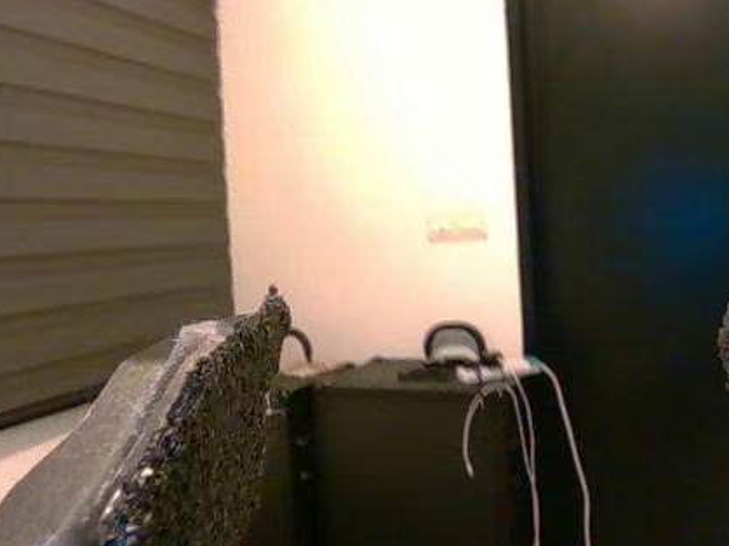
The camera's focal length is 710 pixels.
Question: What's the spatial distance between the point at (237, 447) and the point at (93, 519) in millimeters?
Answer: 28 millimeters.

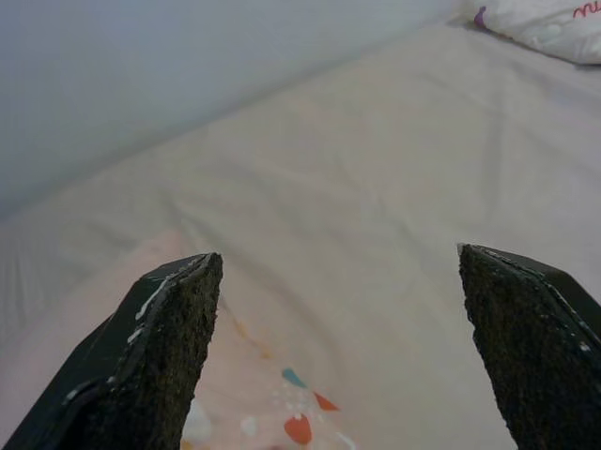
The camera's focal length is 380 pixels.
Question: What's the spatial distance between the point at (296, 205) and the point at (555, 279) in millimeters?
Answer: 532 millimeters.

